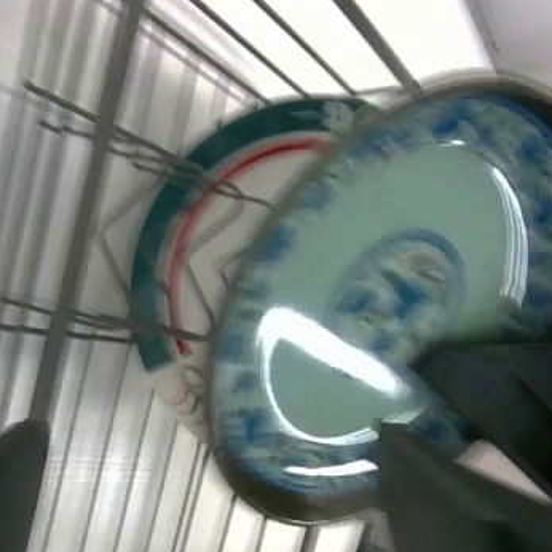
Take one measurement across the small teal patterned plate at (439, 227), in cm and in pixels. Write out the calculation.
Physical span ≈ 14.4 cm
Opposite edges: (246, 498), (540, 90)
Span in the image = √((540 − 246)² + (498 − 90)²) = 503 px
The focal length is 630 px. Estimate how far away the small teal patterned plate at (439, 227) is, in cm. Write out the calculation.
Depth = focal length × physical span ÷ span in the image = 630 × 14.4 ÷ 503 = 18.0 cm
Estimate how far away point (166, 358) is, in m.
0.370
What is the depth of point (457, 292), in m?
0.211
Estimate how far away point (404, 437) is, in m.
0.128
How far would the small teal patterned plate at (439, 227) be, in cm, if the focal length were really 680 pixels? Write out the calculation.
Depth = focal length × physical span ÷ span in the image = 680 × 14.4 ÷ 503 = 19.5 cm
